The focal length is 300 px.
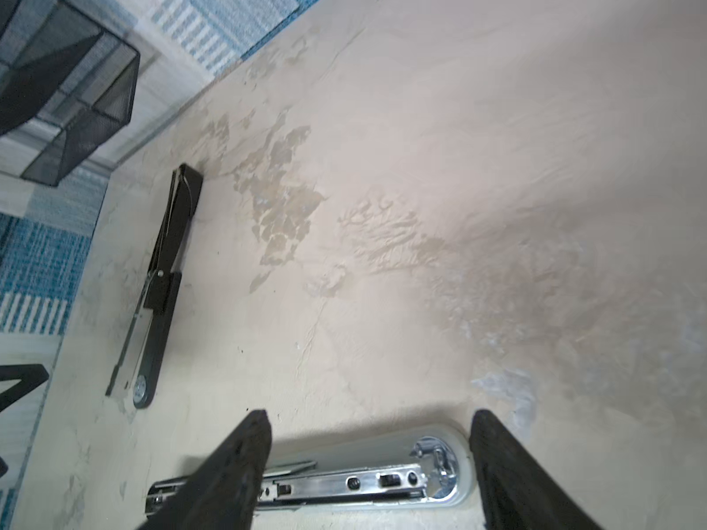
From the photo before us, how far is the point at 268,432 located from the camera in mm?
100

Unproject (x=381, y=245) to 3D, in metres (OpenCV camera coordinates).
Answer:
(0.022, -0.014, 0.226)

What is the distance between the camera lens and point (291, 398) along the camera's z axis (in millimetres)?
242

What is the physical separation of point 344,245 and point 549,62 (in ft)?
0.600

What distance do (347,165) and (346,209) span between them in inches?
1.61

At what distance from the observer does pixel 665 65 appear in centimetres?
14.7

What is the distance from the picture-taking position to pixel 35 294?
64.5 cm

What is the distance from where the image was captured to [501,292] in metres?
0.169

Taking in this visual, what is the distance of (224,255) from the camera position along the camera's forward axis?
350mm

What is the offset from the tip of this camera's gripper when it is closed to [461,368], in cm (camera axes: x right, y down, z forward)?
(5.9, 0.7, 7.7)

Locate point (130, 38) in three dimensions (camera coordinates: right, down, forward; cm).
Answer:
(-34.2, -32.7, 47.6)

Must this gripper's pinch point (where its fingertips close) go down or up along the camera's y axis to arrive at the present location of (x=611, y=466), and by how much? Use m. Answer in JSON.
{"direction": "down", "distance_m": 0.034}

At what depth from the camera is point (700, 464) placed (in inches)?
4.39

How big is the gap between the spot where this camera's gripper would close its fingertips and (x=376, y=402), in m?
0.110

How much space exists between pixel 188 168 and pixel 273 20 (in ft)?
0.776

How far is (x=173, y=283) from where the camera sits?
1.281ft

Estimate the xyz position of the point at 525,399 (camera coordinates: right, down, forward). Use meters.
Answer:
(0.089, 0.066, 0.150)

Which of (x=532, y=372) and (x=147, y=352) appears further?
(x=147, y=352)

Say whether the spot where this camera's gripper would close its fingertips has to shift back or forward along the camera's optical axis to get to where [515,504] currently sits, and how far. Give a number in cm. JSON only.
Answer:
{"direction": "back", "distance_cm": 2.8}

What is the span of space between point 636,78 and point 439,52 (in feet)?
0.452

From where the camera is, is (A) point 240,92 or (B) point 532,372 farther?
(A) point 240,92

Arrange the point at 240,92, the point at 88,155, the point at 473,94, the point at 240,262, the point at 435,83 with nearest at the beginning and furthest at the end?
1. the point at 473,94
2. the point at 435,83
3. the point at 240,262
4. the point at 240,92
5. the point at 88,155

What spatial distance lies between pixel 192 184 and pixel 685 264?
480mm

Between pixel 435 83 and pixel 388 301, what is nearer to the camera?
pixel 388 301

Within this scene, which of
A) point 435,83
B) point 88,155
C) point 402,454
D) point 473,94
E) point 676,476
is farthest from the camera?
point 88,155

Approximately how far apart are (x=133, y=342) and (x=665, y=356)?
458 millimetres

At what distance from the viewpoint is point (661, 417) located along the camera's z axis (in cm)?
12.0
